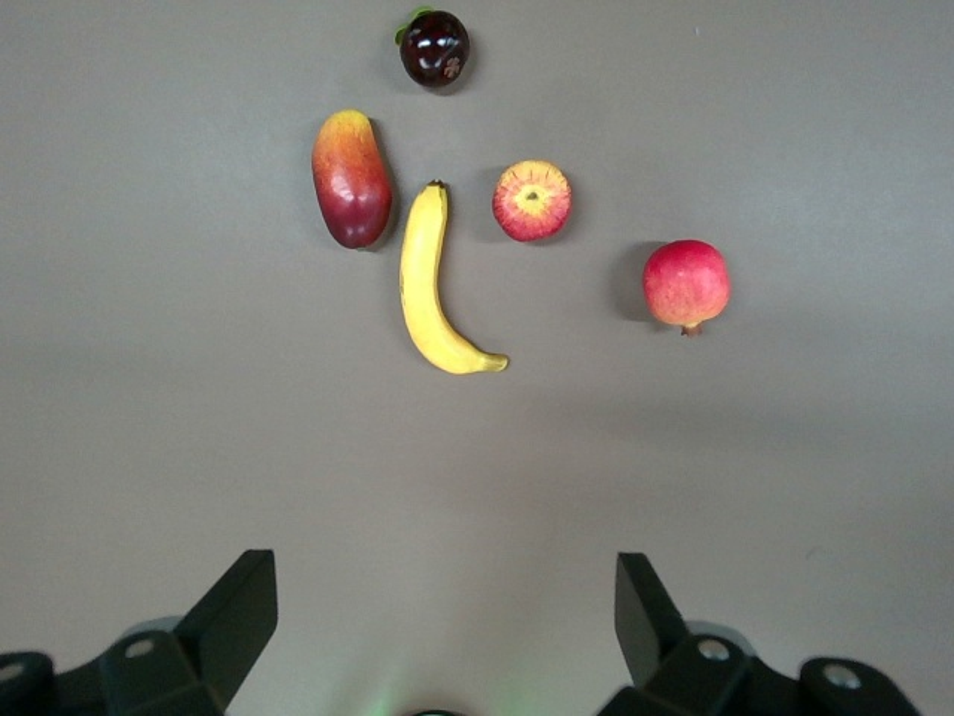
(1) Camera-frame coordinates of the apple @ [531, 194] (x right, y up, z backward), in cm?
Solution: (4.2, 14.5, -49.4)
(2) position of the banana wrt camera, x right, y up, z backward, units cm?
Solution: (-4.4, 2.7, -55.6)
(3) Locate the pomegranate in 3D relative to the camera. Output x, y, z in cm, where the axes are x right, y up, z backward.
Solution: (17.7, 6.6, -49.6)
